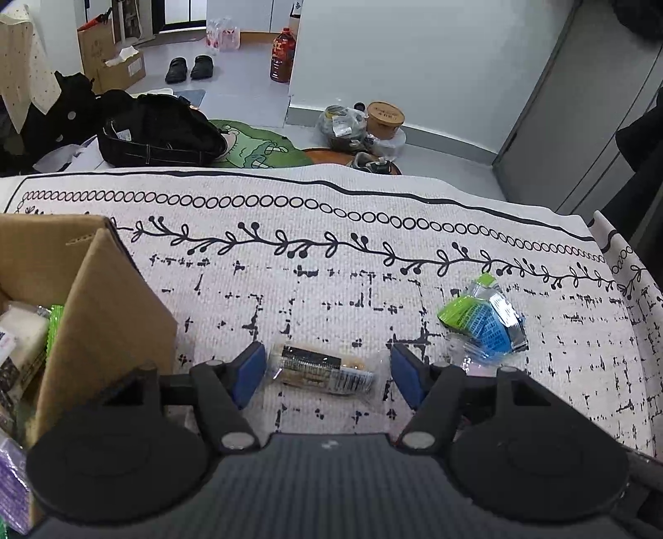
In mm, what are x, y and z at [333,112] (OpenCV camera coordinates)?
(18, -538, 917)

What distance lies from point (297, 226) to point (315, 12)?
1.00m

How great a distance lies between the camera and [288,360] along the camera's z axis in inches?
5.58

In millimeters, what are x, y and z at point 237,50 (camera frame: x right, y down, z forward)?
(-583, -1442, 1519)

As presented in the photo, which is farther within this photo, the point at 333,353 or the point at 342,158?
the point at 342,158

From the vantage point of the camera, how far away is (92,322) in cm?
7.4

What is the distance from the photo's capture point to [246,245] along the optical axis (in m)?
0.20

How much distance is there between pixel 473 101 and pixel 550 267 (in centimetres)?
106.5

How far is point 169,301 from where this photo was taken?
6.62 inches

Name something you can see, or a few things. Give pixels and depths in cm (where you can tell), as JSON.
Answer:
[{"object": "long clear-wrapped snack bar", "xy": [321, 370]}, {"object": "patterned cloth", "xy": [331, 265], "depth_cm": 19.2}, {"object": "black bag", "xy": [161, 132], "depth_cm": 69.8}]

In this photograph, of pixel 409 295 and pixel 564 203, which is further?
pixel 564 203

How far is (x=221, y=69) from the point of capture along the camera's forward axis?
1.33m

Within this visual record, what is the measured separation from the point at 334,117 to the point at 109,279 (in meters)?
0.97

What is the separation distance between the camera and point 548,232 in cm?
23.8

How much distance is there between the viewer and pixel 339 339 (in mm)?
168

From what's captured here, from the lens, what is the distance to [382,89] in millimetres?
980

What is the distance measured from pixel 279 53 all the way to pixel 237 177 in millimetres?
1330

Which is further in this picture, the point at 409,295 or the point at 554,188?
the point at 554,188
